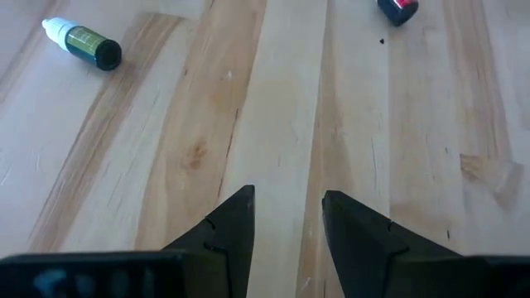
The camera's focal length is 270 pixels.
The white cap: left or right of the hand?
left
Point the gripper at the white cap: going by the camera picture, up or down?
up
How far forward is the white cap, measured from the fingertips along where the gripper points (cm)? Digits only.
8.5
